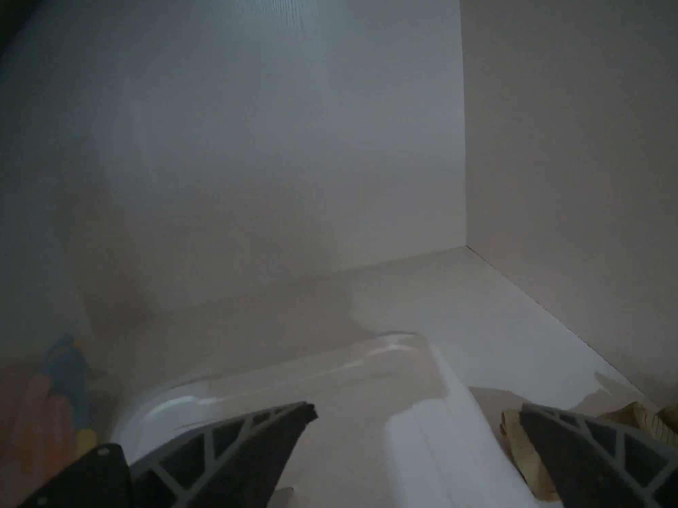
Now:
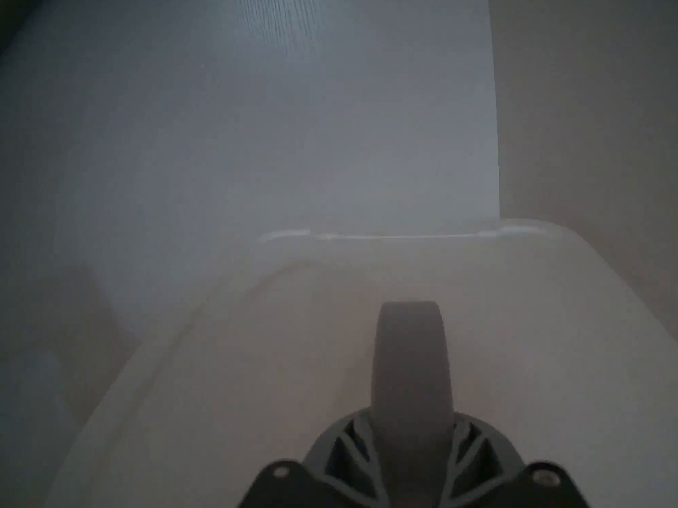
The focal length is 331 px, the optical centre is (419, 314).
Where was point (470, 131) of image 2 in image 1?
[436, 40]
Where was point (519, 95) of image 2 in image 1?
[477, 7]
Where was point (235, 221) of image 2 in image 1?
[225, 101]
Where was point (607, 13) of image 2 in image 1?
out of view
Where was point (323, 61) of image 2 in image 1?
out of view
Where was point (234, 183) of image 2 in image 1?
[228, 68]
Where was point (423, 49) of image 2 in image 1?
out of view
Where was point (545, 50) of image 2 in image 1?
out of view
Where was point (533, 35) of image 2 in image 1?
out of view
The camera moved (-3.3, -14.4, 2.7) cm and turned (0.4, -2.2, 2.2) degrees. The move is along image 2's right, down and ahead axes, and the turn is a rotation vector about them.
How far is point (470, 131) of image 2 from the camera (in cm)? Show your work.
In image 1: (436, 40)
Lens distortion: too large to triangulate
Depth by eye ≈ 35.8 cm
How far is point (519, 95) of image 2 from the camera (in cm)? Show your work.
In image 1: (477, 7)
Lens distortion: too large to triangulate
Depth by eye ≈ 30.7 cm
